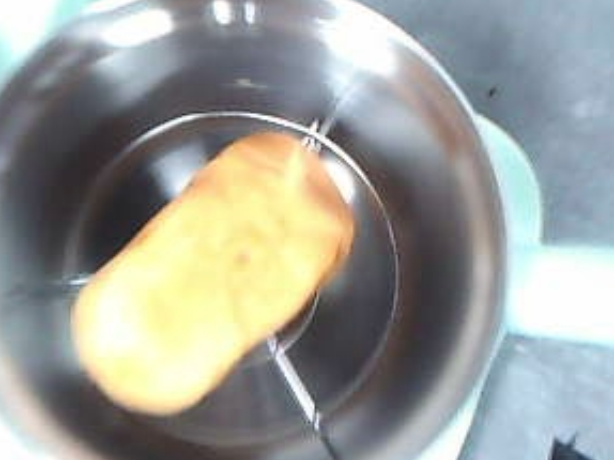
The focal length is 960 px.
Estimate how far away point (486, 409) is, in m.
0.386
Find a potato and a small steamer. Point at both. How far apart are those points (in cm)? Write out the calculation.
Potato: pixel (212, 268), depth ≈ 26.1 cm
Small steamer: pixel (428, 170), depth ≈ 26.3 cm
Gap in the image plane ≈ 6.5 cm
Depth gap = 26.3 - 26.1 = 0.2 cm
Total distance = sqrt(gap in the image plane^2 + depth gap^2) = sqrt(6.5^2 + 0.2^2) = 6.5 cm
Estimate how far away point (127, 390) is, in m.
0.267
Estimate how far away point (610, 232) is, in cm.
39.4
